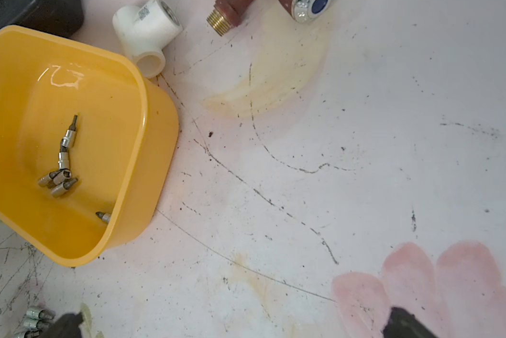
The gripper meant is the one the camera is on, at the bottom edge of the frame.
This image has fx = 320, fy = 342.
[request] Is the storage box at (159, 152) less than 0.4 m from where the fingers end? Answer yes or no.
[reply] Yes
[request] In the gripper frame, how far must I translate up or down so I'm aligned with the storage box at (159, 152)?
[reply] 0.037 m down
